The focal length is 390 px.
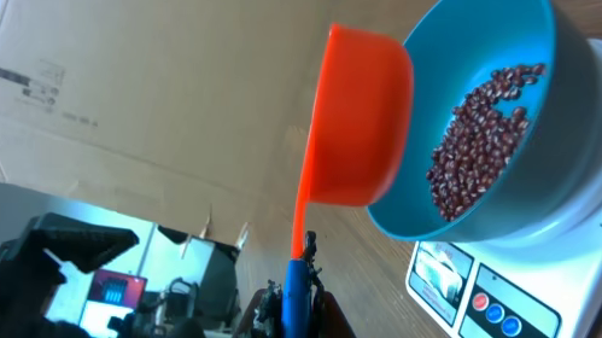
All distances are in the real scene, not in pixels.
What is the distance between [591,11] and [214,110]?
83.9 cm

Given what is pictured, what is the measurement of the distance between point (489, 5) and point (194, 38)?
802 mm

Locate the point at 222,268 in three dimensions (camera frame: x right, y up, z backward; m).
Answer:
(-0.822, -1.044, -4.128)

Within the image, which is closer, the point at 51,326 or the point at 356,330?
the point at 51,326

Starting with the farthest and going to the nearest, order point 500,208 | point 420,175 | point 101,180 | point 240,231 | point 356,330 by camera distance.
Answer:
point 240,231 → point 101,180 → point 356,330 → point 420,175 → point 500,208

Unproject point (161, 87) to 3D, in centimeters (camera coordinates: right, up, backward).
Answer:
(-33.8, 19.7, -94.9)

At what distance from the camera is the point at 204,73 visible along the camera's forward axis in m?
0.960

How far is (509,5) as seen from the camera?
0.235 metres

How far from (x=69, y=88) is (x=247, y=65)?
414 millimetres

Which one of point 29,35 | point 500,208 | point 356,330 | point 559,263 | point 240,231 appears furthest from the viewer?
point 240,231

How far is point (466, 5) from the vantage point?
25.5cm

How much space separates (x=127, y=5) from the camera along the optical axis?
870mm

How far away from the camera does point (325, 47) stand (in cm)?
92.9

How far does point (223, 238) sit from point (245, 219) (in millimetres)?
84

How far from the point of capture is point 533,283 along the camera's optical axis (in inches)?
9.02

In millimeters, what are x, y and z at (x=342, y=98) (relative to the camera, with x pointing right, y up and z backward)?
(12, 21, -117)

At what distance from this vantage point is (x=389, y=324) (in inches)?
15.02

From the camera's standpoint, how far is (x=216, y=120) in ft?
3.301

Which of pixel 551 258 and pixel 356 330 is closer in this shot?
pixel 551 258

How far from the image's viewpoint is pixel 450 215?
0.270m

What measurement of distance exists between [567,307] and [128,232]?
31.6 cm

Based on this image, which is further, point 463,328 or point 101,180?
point 101,180

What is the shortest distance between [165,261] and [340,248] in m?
3.703
